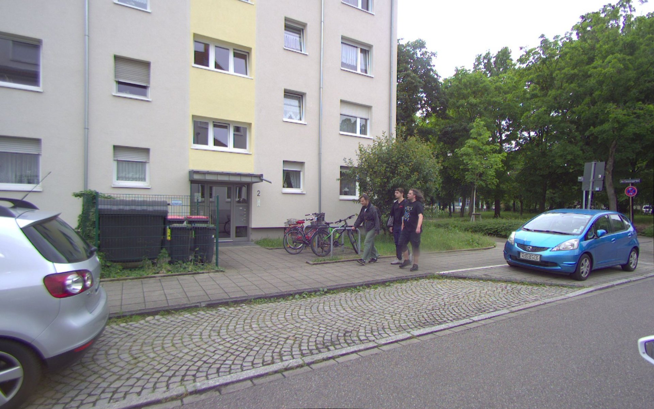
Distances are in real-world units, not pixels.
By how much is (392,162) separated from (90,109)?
957 cm

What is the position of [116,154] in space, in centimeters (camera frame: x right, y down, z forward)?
(-676, -159, 1065)

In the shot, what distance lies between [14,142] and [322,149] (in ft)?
32.4

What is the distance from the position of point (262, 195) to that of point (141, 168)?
4.17 m

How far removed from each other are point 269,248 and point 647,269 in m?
10.2

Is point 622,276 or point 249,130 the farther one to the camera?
point 249,130

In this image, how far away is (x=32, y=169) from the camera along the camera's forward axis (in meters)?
9.86

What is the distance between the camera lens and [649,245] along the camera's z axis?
13.8m

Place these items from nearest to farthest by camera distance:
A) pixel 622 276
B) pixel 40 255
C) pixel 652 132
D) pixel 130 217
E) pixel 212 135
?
pixel 40 255, pixel 130 217, pixel 622 276, pixel 212 135, pixel 652 132

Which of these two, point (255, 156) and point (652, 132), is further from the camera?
point (652, 132)

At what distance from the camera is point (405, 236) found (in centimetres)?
791

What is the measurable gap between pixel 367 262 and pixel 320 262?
3.90 ft

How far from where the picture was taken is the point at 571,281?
706 cm

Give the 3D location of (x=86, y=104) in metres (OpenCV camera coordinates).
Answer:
(-7.30, -2.95, 10.08)

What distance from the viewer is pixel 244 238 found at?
12.9m

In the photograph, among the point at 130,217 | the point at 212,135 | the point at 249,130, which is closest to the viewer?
the point at 130,217

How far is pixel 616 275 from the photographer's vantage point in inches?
306

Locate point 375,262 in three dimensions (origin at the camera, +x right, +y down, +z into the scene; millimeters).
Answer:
(1175, 1343, 8500)

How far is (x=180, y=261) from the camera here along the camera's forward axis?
701 cm

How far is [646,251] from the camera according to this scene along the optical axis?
11.9 metres

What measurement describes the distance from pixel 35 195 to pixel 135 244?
5373 mm

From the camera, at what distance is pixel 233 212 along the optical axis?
500 inches

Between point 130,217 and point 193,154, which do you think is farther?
point 193,154
